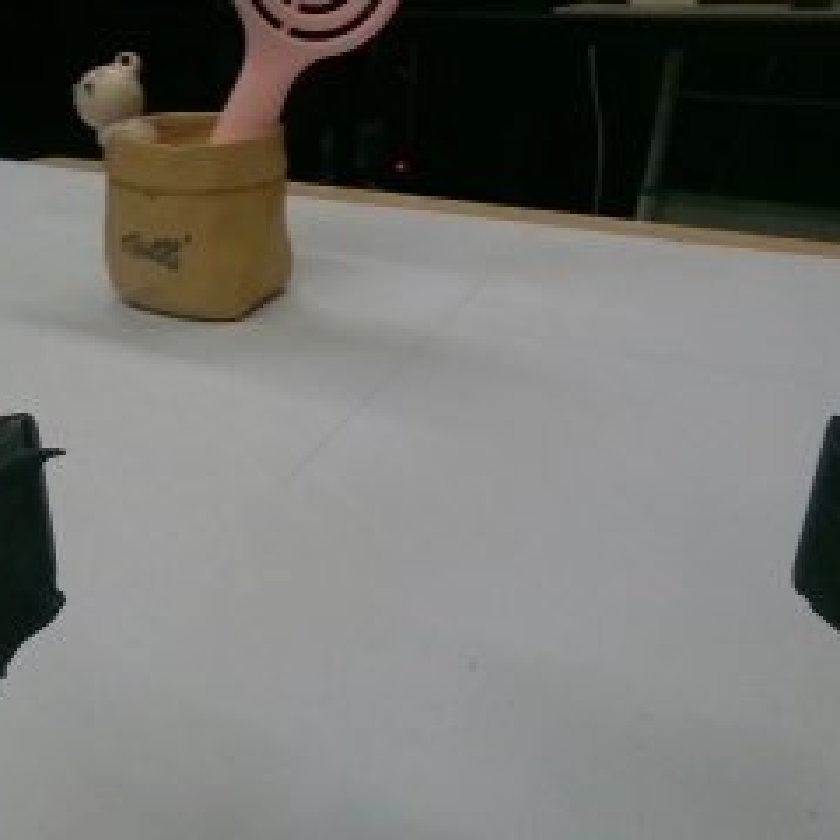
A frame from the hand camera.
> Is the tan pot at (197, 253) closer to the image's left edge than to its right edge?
Yes.
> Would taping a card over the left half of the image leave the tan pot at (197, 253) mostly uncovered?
No.
